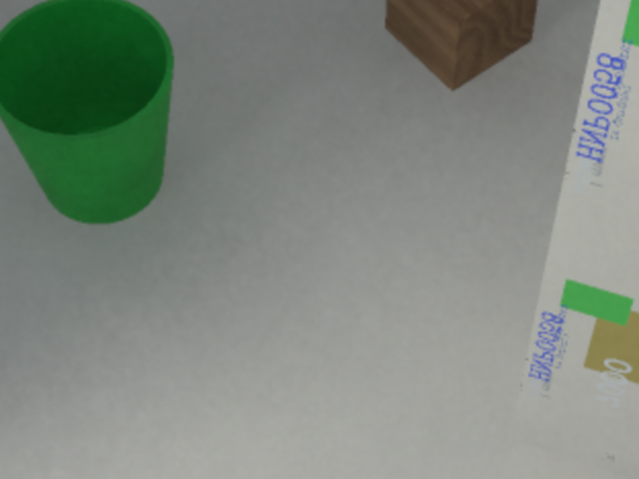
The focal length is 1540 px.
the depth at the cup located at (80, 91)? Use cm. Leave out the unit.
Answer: 71
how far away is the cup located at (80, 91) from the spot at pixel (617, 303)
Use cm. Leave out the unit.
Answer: 29
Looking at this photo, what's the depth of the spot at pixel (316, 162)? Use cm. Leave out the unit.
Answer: 72
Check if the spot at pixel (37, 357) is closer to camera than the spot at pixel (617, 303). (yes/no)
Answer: no
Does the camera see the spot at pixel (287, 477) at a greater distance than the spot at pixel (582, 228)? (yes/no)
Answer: yes
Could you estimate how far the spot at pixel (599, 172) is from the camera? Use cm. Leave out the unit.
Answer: 48
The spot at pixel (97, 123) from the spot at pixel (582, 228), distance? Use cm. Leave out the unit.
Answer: 30
